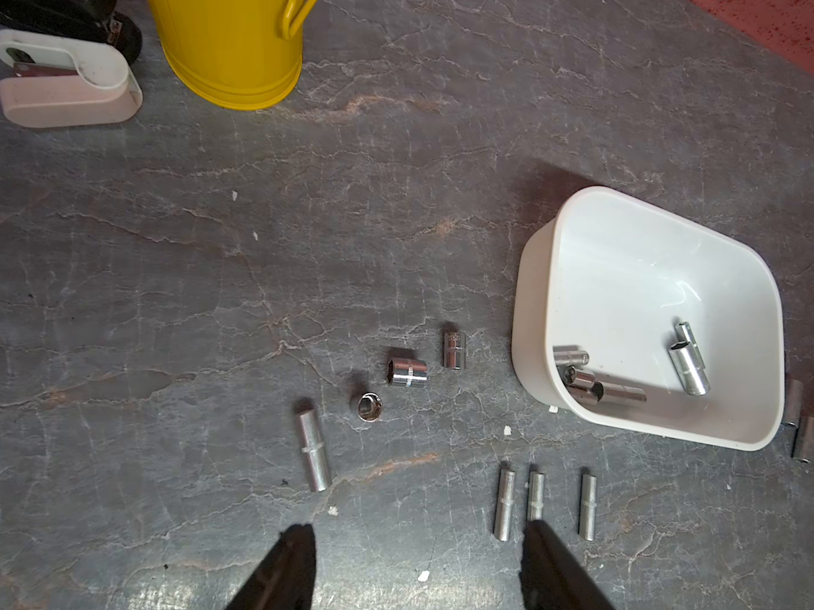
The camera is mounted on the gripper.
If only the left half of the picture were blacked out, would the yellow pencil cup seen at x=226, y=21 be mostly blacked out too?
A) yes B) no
A) yes

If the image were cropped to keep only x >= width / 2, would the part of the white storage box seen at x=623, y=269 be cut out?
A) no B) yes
A) no

